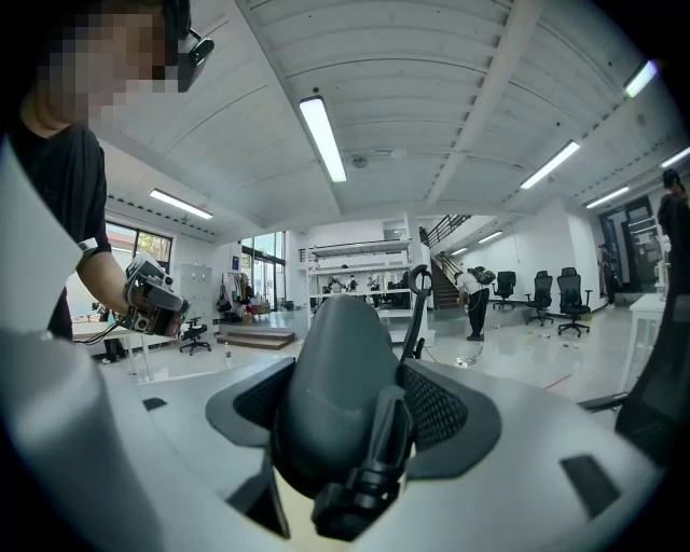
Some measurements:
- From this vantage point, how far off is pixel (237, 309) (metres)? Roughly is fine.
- 4.5 m or so.
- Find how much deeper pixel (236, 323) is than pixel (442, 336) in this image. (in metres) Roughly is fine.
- Estimated 1.1 m.
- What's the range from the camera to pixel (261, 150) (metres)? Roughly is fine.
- 1.6 m.
